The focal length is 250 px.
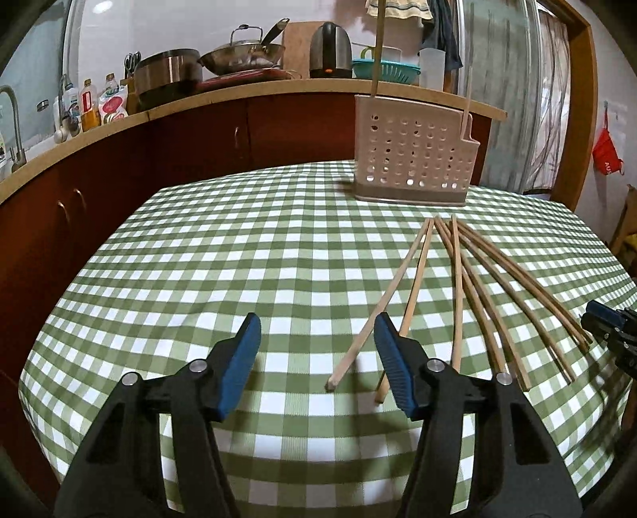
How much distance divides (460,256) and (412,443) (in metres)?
0.184

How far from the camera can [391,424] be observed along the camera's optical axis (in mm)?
114

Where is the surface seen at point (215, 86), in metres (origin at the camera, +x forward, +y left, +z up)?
(0.610, 0.337, 0.560)

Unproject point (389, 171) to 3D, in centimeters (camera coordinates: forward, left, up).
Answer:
(30.8, -9.7, 11.5)

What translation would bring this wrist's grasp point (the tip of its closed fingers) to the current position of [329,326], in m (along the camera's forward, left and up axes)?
(0.042, -0.009, -0.015)

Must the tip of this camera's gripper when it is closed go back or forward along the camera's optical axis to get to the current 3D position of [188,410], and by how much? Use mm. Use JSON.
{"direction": "back", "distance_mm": 76}

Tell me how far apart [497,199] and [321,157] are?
47.9cm

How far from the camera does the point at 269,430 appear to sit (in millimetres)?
113

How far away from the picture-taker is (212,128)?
61.2 centimetres

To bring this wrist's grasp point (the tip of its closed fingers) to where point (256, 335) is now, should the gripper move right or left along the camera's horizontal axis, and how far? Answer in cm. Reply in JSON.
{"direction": "left", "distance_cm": 3.0}

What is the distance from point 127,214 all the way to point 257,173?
0.465 meters

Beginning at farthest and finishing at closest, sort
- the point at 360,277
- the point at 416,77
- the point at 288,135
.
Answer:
the point at 416,77, the point at 288,135, the point at 360,277

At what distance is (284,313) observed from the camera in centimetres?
18.1

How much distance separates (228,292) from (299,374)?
9.6 cm

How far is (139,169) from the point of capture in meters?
0.591

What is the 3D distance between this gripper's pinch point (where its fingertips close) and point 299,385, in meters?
0.047

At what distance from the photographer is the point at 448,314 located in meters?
0.176

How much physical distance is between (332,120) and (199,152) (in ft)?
1.374

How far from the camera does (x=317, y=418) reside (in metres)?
0.120

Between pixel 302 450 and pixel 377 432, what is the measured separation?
4.4cm

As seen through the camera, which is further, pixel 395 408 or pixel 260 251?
pixel 260 251

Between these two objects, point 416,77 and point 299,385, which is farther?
point 416,77

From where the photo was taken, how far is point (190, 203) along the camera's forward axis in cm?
35.4

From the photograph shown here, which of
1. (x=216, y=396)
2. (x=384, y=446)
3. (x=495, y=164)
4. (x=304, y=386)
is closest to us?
(x=216, y=396)

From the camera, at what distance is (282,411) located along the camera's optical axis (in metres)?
0.123

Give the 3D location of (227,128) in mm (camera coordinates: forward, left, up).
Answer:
(613, 264, 376)

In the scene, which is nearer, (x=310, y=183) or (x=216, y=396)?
(x=216, y=396)
